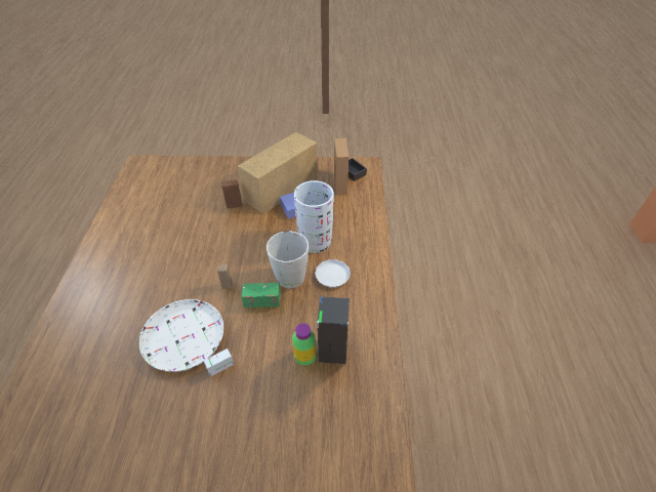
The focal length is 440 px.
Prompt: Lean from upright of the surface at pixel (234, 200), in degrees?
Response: About 0°

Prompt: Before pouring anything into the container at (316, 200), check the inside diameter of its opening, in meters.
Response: About 0.085 m

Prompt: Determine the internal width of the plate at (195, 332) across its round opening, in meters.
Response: About 0.173 m

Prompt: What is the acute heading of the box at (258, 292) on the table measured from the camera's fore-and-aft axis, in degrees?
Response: About 89°

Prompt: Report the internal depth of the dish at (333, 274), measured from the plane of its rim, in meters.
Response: About 0.010 m

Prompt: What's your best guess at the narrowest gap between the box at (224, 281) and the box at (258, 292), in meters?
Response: About 0.038 m

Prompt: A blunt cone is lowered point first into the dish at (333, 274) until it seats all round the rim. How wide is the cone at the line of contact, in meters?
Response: About 0.081 m

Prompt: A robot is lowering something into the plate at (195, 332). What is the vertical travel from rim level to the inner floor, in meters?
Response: About 0.015 m

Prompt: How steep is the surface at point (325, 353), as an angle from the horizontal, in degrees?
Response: About 90°

